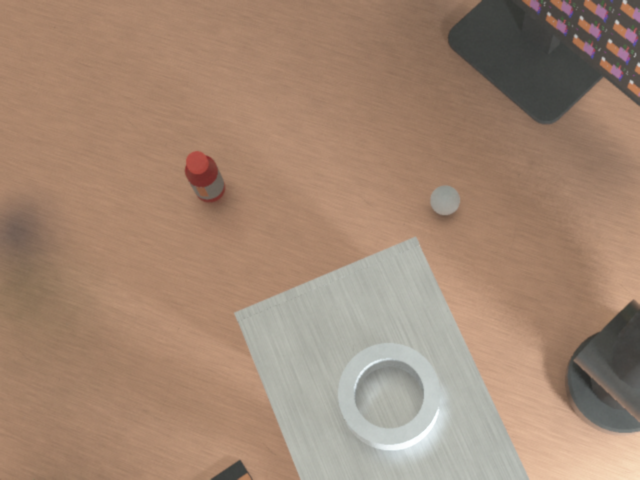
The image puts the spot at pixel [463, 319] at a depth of 1.49 m.
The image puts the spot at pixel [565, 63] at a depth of 1.59 m.
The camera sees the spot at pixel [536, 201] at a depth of 1.53 m.
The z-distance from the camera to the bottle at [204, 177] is 1.49 m.
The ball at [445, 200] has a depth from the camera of 1.50 m.
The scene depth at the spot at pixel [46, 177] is 1.61 m.
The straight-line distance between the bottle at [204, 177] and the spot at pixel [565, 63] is 0.57 m.
